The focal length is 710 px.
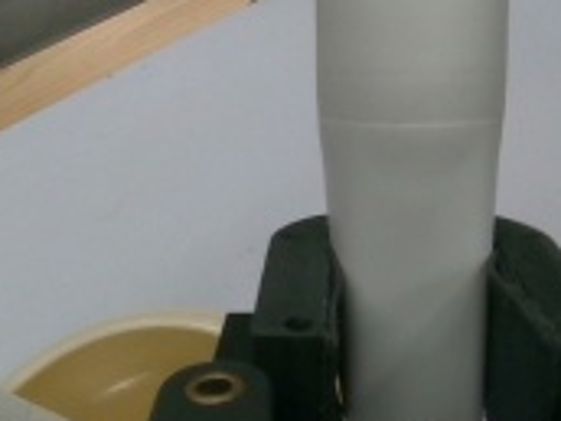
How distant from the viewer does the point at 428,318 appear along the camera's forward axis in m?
0.088

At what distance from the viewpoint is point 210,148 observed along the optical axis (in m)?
0.386

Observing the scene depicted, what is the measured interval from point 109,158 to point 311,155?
0.359 ft

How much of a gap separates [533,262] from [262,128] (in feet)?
1.015

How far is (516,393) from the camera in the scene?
0.081 metres

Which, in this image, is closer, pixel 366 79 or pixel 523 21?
pixel 366 79

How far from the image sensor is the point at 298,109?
40.0 centimetres

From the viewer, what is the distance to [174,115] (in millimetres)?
409

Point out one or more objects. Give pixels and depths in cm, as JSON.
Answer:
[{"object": "white tube", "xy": [415, 249], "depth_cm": 8.6}]

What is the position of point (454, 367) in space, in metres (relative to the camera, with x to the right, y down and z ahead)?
(0.023, 0.020, 0.090)

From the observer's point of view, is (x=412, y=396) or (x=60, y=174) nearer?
(x=412, y=396)

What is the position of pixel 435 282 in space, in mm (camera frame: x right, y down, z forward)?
(19, 9, 87)

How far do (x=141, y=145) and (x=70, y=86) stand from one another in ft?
0.379

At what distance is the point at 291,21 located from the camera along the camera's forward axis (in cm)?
46.6

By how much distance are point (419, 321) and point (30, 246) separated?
294 millimetres

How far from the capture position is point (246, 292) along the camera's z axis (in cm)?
31.3

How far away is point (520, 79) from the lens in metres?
0.398

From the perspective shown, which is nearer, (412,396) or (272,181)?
(412,396)
